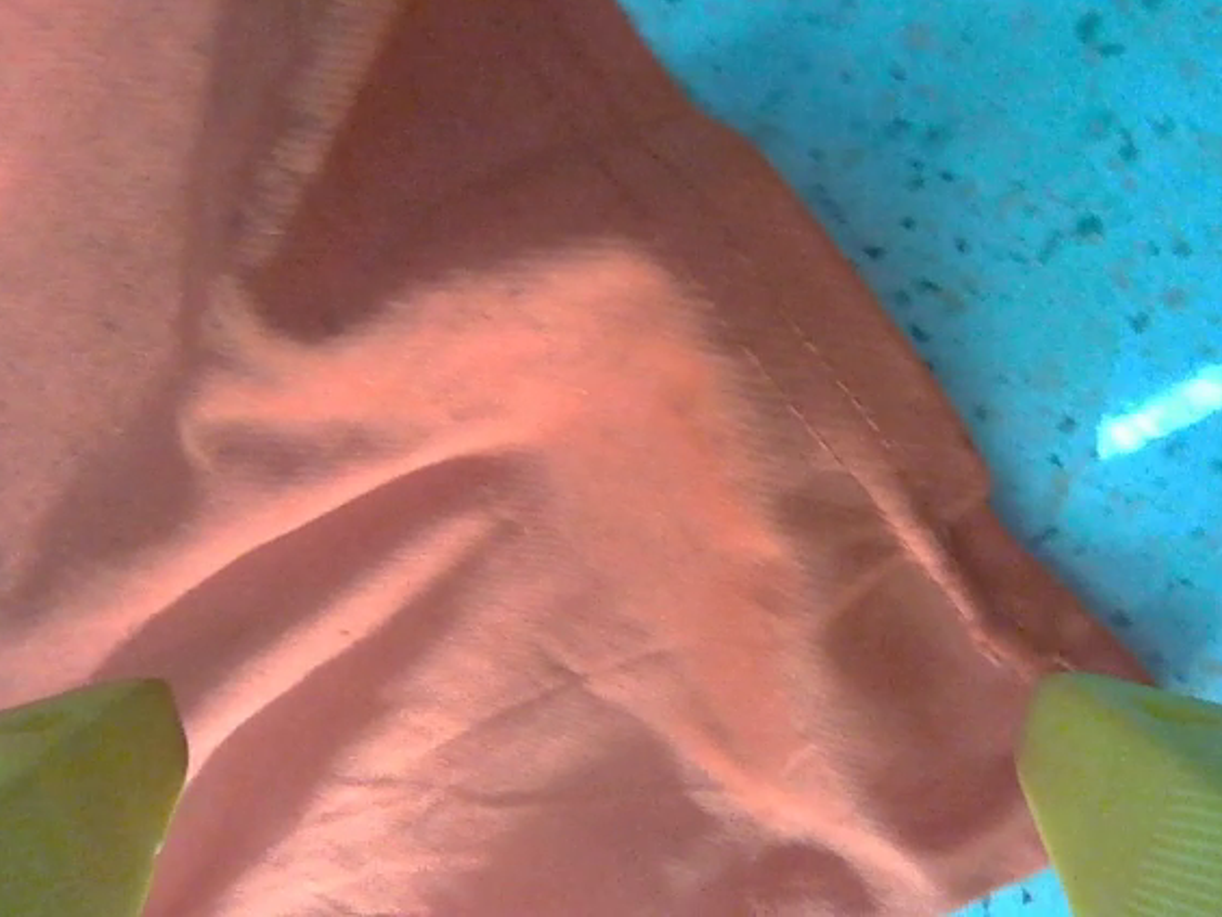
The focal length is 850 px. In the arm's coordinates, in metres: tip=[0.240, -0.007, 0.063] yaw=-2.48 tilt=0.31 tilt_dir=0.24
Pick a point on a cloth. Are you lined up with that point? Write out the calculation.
Cloth: at (378, 380)
Where the gripper would land: (683, 518)
Gap right in the image ≈ -0.050 m
Gap up in the image ≈ 0.022 m
Image right, in the arm's axes = (cos(yaw), sin(yaw)) = (cos(-2.48), sin(-2.48)) = (-0.789, -0.614)
Image up, in the arm's axes = (-sin(yaw), cos(yaw)) = (0.614, -0.789)
Move = gap right · image right + gap up · image up = -0.050 · (-0.789, -0.614) + 0.022 · (0.614, -0.789) = (0.053, 0.013) m
Target = tip + move = (0.240, -0.007) + (0.053, 0.013) = (0.293, 0.006) m
Length of the move = √(0.053² + 0.013²) = 0.055 m
Lined up (within 0.02 m)? 0.055 ≥ 0.02, so no
